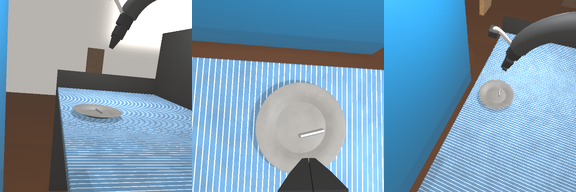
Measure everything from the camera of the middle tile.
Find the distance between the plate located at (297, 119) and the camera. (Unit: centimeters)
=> 44.6
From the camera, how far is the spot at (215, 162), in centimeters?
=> 42.5
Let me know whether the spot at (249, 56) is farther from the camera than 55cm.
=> Yes
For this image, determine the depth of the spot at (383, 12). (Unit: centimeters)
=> 82.9
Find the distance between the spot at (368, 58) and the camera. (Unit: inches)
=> 54.5
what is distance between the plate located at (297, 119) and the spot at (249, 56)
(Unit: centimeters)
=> 96.9
